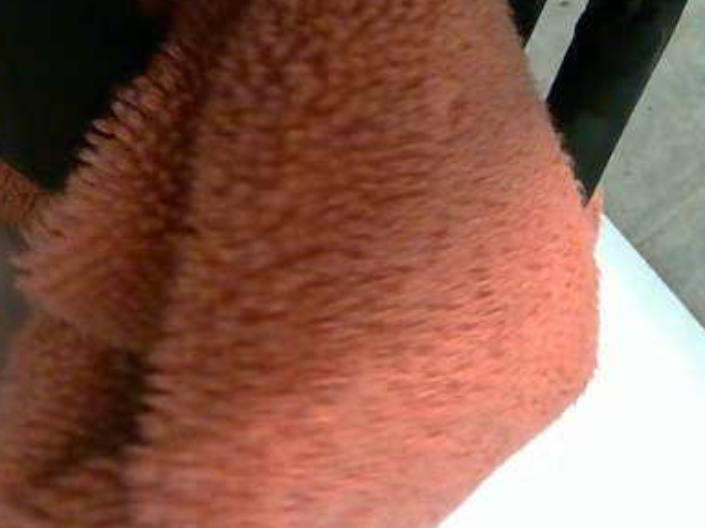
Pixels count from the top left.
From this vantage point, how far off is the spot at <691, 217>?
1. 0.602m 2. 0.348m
1. 0.602m
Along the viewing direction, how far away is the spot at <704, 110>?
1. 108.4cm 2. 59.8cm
2. 59.8cm
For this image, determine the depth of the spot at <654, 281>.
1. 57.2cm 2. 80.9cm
1. 57.2cm
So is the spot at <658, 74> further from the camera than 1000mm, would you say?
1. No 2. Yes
1. No
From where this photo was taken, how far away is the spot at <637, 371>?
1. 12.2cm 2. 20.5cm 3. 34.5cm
3. 34.5cm
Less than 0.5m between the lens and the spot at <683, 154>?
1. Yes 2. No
2. No
